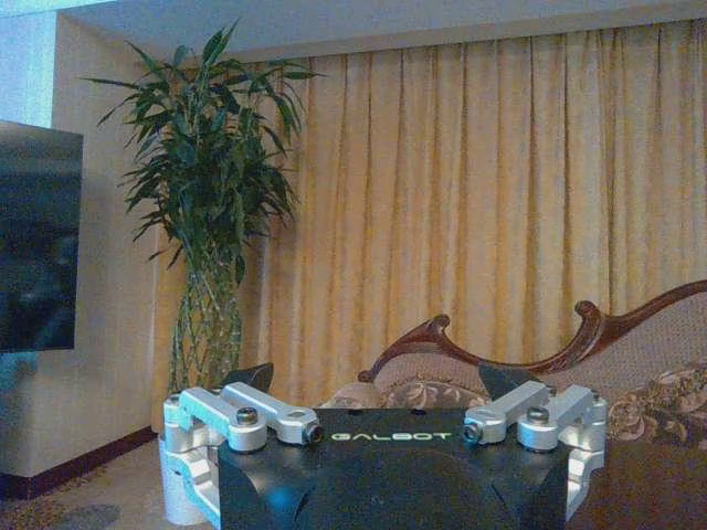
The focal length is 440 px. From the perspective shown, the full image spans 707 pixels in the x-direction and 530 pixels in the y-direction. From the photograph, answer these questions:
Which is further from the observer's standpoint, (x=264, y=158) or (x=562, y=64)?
(x=562, y=64)

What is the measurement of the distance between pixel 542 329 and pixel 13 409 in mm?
2562

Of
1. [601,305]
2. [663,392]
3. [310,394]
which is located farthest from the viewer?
[310,394]

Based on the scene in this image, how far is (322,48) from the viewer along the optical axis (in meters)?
2.40

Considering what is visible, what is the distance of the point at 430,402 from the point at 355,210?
4.211 feet

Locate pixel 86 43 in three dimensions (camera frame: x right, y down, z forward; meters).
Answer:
(-1.367, -1.155, 2.194)

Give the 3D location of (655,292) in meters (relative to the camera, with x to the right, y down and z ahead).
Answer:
(1.478, 0.107, 2.125)

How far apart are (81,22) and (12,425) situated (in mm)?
1970

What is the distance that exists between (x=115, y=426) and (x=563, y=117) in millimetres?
2948

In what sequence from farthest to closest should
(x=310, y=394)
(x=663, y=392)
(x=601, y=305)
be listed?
(x=310, y=394) > (x=601, y=305) > (x=663, y=392)

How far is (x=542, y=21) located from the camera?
6.876 feet

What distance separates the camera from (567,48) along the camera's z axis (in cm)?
221.3

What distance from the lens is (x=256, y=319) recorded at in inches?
101.24

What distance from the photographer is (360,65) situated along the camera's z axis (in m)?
2.50

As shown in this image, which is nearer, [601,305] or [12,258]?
[12,258]

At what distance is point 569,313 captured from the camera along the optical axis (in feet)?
7.03

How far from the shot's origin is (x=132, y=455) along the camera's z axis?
8.013 ft

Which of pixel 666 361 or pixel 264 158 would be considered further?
pixel 264 158

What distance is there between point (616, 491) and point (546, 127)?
214.0cm

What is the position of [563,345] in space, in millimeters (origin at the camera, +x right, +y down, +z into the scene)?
(1026, 368, 2133)

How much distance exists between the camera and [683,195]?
6.877 feet

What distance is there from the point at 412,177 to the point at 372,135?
13.36 inches

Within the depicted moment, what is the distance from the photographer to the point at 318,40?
230.2cm
